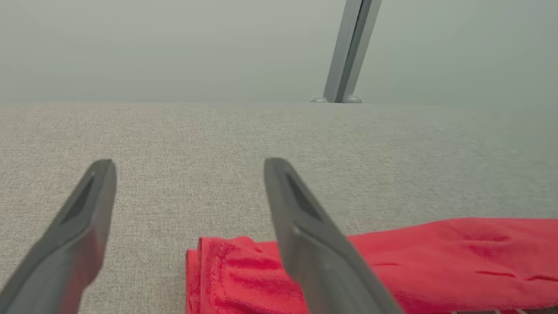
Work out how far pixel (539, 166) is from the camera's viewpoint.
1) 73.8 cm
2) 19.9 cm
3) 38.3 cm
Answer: 3
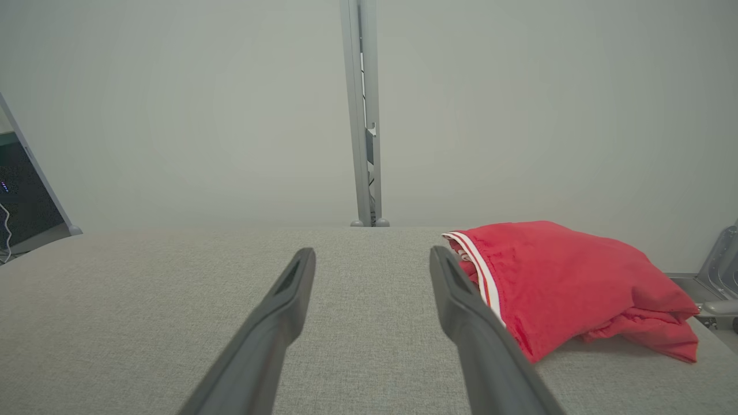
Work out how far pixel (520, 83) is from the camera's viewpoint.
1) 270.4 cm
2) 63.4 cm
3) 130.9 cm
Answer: 2
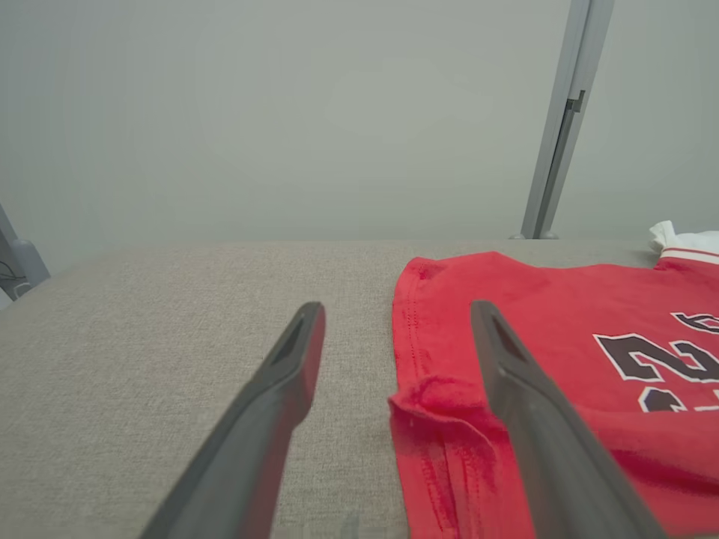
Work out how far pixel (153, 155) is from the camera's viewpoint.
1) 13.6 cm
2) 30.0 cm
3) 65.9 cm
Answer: 3
